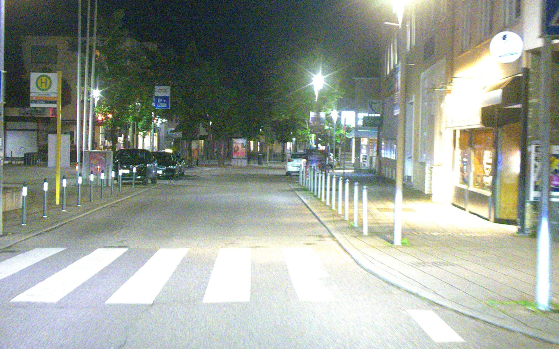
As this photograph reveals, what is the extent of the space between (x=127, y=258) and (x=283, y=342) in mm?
7335

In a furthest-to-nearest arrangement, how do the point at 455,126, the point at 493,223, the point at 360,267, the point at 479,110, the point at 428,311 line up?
the point at 455,126 → the point at 479,110 → the point at 493,223 → the point at 360,267 → the point at 428,311

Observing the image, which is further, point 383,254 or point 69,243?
point 69,243

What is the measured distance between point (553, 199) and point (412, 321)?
967 centimetres

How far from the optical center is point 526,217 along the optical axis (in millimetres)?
21721

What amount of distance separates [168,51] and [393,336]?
229 feet

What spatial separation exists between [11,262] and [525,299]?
25.0ft

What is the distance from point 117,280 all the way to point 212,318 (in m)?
3.33

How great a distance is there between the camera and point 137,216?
78.1 feet

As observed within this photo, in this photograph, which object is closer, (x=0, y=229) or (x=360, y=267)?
(x=360, y=267)

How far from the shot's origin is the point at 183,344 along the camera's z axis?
8173 mm

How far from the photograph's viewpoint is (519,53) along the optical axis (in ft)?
61.4

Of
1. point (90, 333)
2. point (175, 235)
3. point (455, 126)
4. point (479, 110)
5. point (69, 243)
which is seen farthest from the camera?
point (455, 126)

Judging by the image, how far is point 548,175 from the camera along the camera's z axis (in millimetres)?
18028

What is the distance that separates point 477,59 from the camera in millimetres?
26043

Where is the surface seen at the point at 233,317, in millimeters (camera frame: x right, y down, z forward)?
(-425, 1386, 9479)

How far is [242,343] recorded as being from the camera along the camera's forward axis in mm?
8188

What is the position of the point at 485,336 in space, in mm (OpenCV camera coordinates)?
(1796, 1421, 8616)

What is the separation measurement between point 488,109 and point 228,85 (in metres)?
58.9

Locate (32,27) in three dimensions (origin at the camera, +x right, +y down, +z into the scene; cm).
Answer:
(-1855, -1082, 7550)

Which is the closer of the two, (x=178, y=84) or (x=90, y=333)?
(x=90, y=333)

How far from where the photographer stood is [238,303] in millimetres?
10398

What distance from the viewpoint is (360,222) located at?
72.4 feet
